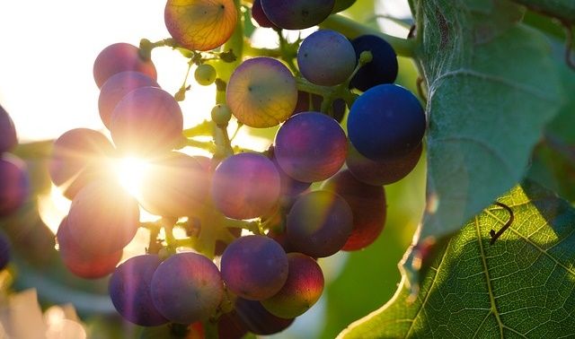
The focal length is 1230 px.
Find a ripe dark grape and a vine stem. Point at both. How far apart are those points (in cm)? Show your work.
Ripe dark grape: at (360, 208), depth ≈ 24.6 cm
Vine stem: at (364, 30), depth ≈ 26.1 cm
Difference in the image plane ≈ 3.7 cm
Depth difference = 26.1 - 24.6 = 1.5 cm
Straight-line distance = √(difference in the image plane² + depth difference²) = √(3.7² + 1.5²) = 4.0 cm
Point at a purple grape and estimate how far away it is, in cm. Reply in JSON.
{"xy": [385, 122], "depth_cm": 22.0}
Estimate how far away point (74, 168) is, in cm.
24.2
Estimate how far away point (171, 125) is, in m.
0.228
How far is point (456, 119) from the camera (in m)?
0.207
